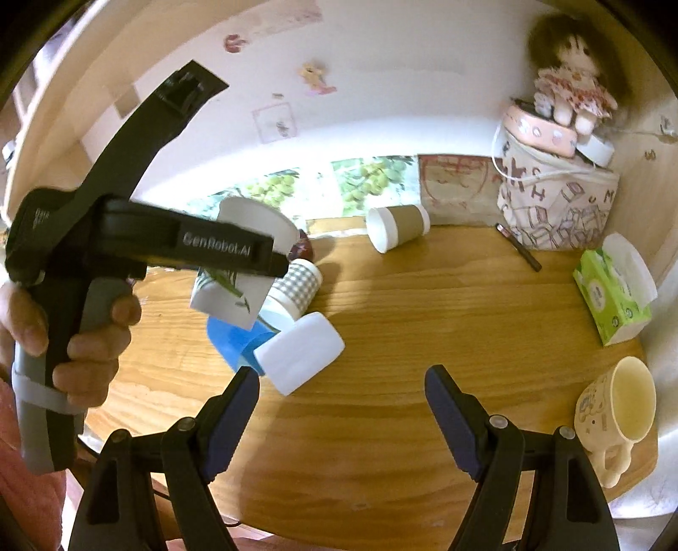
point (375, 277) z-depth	379 mm
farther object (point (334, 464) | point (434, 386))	Point (334, 464)
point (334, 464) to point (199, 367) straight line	245 mm
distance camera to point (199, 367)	345 mm
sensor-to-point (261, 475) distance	238 mm
